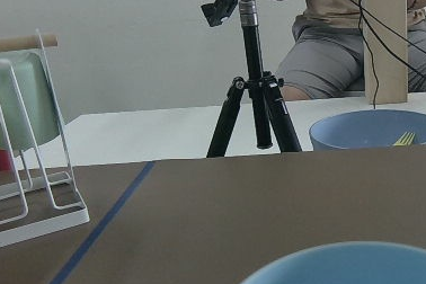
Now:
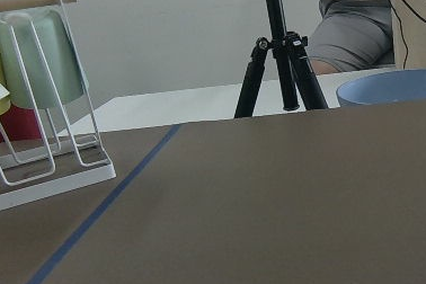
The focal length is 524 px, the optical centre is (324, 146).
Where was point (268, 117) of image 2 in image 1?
[242, 159]
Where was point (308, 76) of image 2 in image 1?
[282, 116]
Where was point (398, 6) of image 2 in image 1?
[370, 39]
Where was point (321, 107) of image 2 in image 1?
[294, 148]
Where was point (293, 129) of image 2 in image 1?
[267, 173]
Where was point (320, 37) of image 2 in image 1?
[293, 62]
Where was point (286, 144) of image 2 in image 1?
[261, 192]
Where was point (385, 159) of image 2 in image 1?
[357, 214]
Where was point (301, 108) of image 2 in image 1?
[274, 148]
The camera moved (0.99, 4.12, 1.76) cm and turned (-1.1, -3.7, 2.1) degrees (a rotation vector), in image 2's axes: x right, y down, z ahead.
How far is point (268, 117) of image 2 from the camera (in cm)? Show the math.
In image 1: (242, 159)
Lens distortion: small
Corrected for the turn = (242, 159) rotated by (1.1, 3.7, -2.1) degrees = (277, 151)
Disparity in y = 151 − 117 = 34 px
Pixels from centre = 151 − 146 = 5 px
Depth = (focal length × move down − pixels from centre × move ahead) ÷ disparity = (524 × 4.12 − 5 × 1.76) ÷ 34 = (2158.88 − 8.8) ÷ 34 = 2150.08 ÷ 34 = 63.2 cm
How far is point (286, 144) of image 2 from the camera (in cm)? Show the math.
In image 1: (261, 192)
Lens distortion: small
Corrected for the turn = (261, 192) rotated by (1.1, 3.7, -2.1) degrees = (297, 183)
Disparity in y = 183 − 144 = 39 px
Pixels from centre = 183 − 146 = 37 px
Depth = (focal length × move down − pixels from centre × move ahead) ÷ disparity = (524 × 4.12 − 37 × 1.76) ÷ 39 = (2158.88 − 65.12) ÷ 39 = 2093.76 ÷ 39 = 53.7 cm
